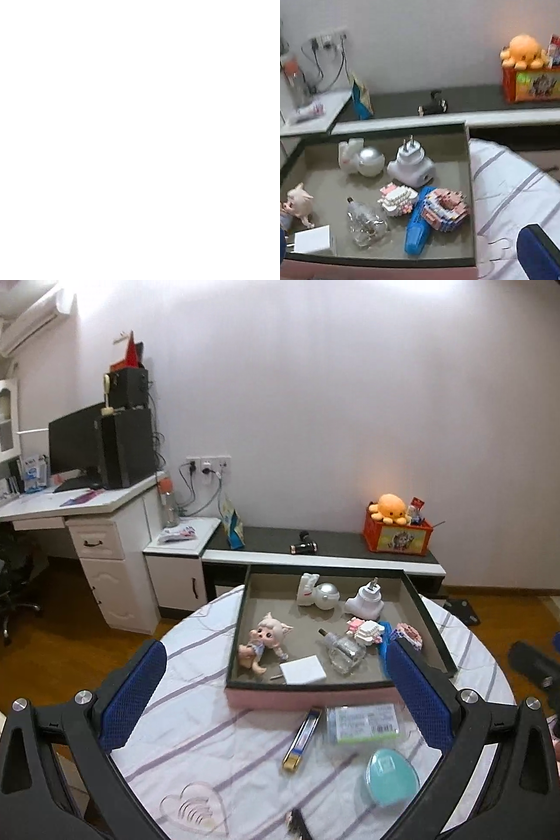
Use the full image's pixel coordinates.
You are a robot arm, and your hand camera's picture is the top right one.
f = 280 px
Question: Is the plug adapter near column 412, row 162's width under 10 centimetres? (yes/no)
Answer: yes

